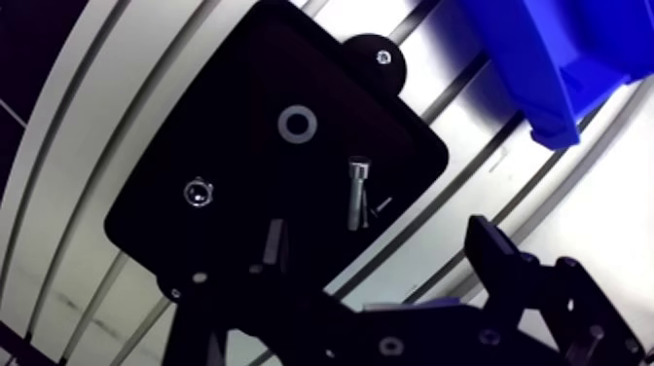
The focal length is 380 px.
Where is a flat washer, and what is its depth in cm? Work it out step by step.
Location: (296, 123)
Endpoints: (277, 124), (317, 124)
Size in pixels = 317 - 277 = 40 px
Physical size ≈ 2.4 cm
Distance = focal length × physical size / size in pixels = 380 × 2.4 / 40 = 22.8 cm
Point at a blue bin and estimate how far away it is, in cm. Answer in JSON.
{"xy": [574, 59], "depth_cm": 20.9}
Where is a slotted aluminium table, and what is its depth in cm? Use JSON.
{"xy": [603, 214], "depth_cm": 25.1}
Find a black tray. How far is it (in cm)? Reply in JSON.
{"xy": [244, 96], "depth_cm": 21.5}
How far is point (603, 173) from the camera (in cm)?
23.7
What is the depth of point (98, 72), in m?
0.212
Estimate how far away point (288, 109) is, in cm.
21.8
